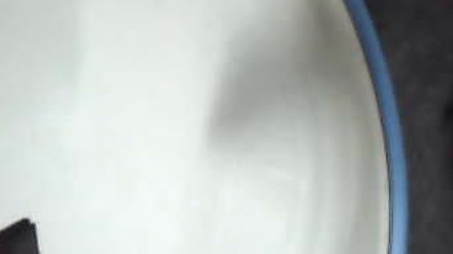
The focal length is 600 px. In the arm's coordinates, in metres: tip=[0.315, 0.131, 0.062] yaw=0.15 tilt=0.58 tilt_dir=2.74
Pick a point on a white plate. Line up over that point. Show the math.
White plate: at (88, 33)
Going straight down, the gripper lands at: (305, 210)
Error right in the image ≈ -0.068 m
Error up in the image ≈ 0.042 m
Image right, in the arm's axes = (cos(yaw), sin(yaw)) = (cos(0.15), sin(0.15)) = (0.989, 0.149)
Image up, in the arm's axes = (-sin(yaw), cos(yaw)) = (-0.149, 0.989)
Move = error right × image right + error up × image up = -0.068 × (0.989, 0.149) + 0.042 × (-0.149, 0.989) = (-0.074, 0.031) m
Target = tip + move = (0.315, 0.131) + (-0.074, 0.031) = (0.241, 0.162) m
Distance to move = √((-0.074)² + 0.031²) = 0.080 m
Already lined up (within 0.02 m)? 0.080 ≥ 0.02, so no
